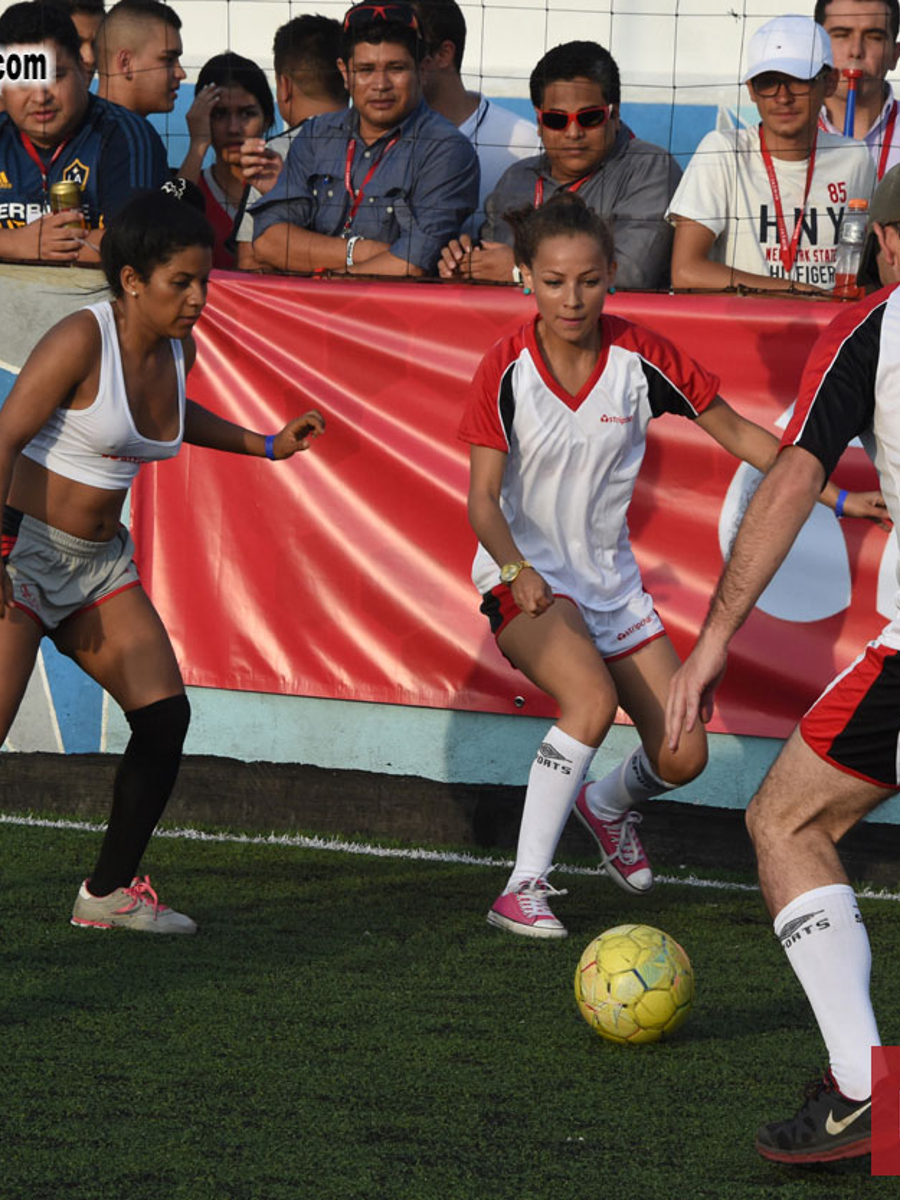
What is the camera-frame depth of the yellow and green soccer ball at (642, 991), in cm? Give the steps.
Edges: (574, 983), (694, 983)
Physical span across the line of sight ≈ 30.0 cm
Apparent span = 694 − 574 = 120 px
Focal length ≈ 4080 px
Depth = focal length × physical span / apparent span = 4080 × 30.0 / 120 = 1020.0 cm
